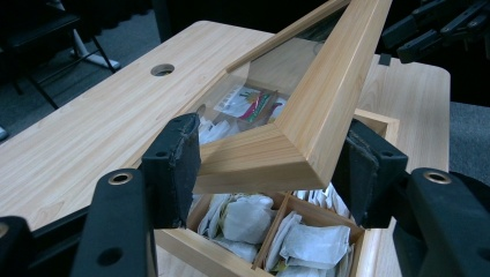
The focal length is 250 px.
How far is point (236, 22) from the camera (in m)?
1.164
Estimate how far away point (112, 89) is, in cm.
48.2
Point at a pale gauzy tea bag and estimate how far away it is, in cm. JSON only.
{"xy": [316, 245], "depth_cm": 20.6}
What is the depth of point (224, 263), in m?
0.188
